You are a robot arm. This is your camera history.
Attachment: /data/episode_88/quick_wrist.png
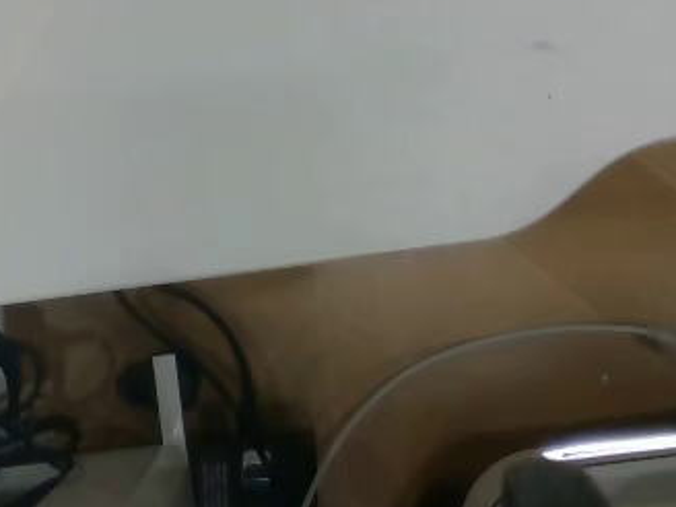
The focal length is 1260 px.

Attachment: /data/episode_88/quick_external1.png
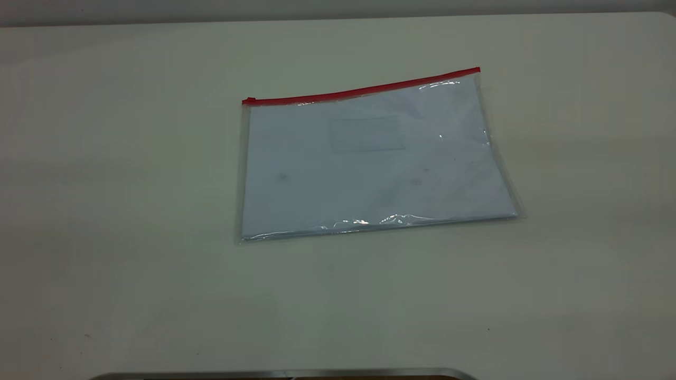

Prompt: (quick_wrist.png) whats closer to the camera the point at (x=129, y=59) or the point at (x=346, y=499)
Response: The point at (x=129, y=59)

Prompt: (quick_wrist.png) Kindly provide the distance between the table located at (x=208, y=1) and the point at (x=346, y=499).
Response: 31.1 inches

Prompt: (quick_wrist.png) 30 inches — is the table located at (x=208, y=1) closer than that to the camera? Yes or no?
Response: Yes

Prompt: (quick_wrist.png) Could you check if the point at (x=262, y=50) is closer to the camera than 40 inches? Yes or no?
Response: Yes

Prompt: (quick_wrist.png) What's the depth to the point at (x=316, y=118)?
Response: 16.5 inches

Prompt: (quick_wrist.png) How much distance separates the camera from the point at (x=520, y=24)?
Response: 16.5 inches

